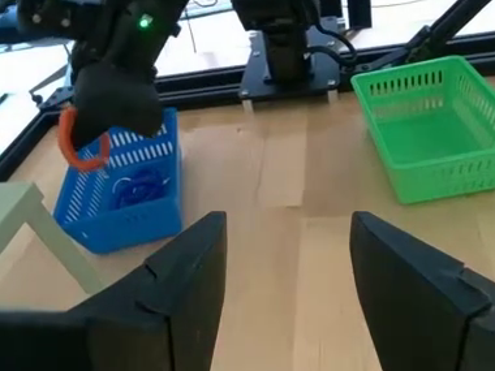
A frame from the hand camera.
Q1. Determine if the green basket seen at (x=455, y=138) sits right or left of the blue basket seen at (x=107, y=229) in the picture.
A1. right

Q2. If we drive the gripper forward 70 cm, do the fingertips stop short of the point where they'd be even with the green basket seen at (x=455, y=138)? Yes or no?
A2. no

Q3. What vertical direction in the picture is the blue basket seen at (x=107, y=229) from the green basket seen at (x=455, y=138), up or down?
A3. down

